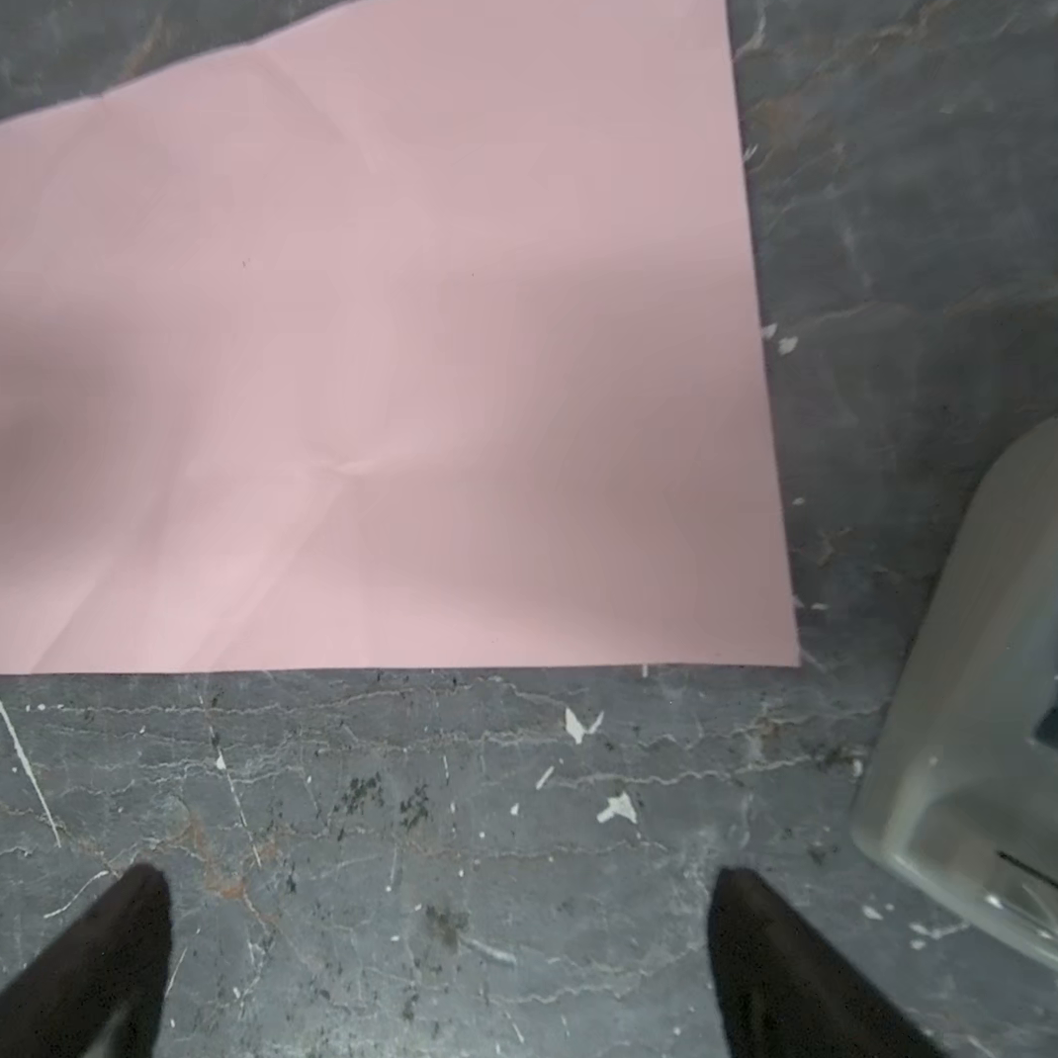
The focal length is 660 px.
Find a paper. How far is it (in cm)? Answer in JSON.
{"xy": [270, 360], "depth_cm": 26.8}
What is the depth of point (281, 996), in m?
0.215
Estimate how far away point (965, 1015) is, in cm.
16.0
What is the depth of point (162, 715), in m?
0.250
